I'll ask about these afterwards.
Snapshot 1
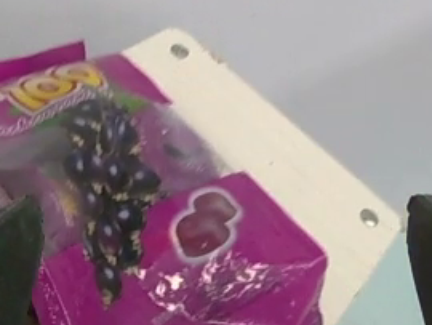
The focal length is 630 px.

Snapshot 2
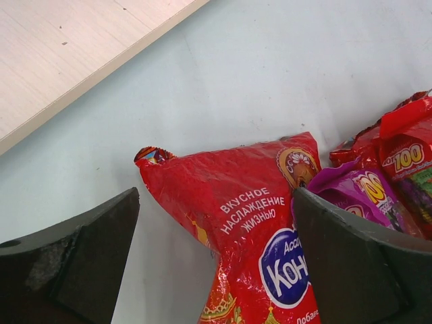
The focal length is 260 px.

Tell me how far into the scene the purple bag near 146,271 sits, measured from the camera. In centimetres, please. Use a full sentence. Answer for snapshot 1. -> From where the picture was taken, the purple bag near 146,271 is about 23.3 cm away.
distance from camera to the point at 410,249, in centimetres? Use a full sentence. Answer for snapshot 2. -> The camera depth at the point at 410,249 is 6.3 cm.
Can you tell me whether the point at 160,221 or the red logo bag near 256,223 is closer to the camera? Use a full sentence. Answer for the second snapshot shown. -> In the depth comparison of the point at 160,221 and the red logo bag near 256,223, the closer one is the red logo bag near 256,223.
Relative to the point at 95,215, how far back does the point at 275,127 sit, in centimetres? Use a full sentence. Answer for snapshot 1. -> The additional distance from the camera to the point at 275,127, beyond the point at 95,215, is 15.2 cm.
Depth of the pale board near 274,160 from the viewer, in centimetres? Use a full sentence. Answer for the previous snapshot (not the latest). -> Looking through the camera, the pale board near 274,160 is about 36.3 cm away.
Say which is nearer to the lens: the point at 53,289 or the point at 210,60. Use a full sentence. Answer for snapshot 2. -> Comparing how far the point at 53,289 and the point at 210,60 are from the camera, the nearer is the point at 53,289.
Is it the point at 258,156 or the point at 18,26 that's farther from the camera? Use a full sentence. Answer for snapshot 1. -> For the point at 258,156 versus the point at 18,26, the deeper object is the point at 18,26.
